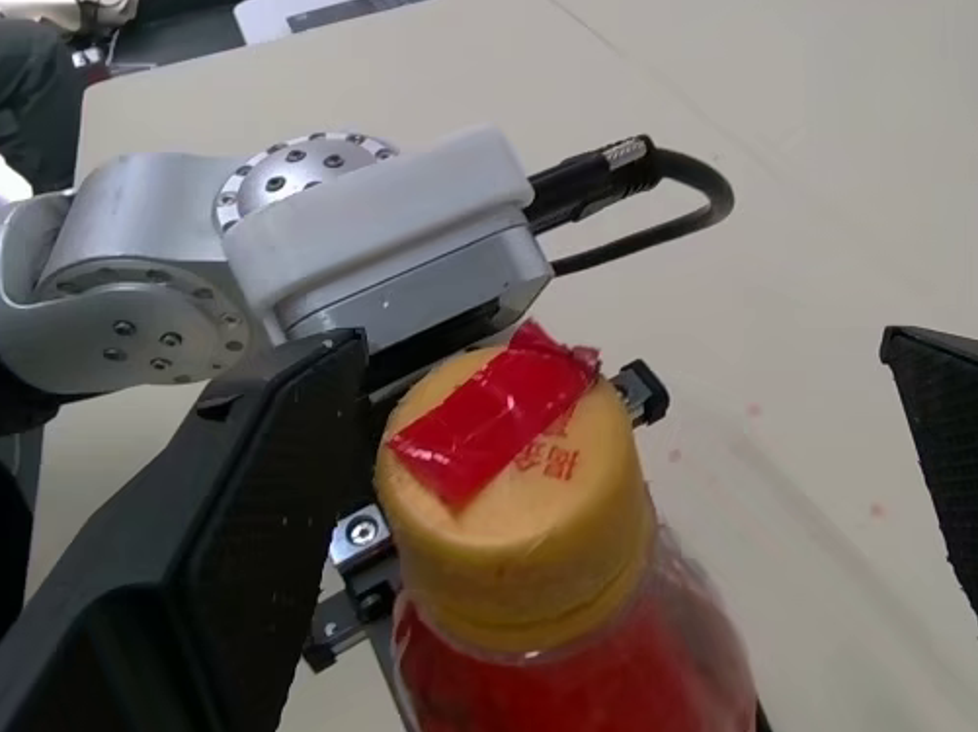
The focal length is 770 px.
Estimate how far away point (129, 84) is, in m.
0.63
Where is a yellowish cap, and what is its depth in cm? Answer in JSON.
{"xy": [514, 570], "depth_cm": 8.0}
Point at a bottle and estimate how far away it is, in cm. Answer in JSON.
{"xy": [559, 623], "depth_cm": 8.6}
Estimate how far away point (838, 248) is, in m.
0.39
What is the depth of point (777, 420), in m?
0.31
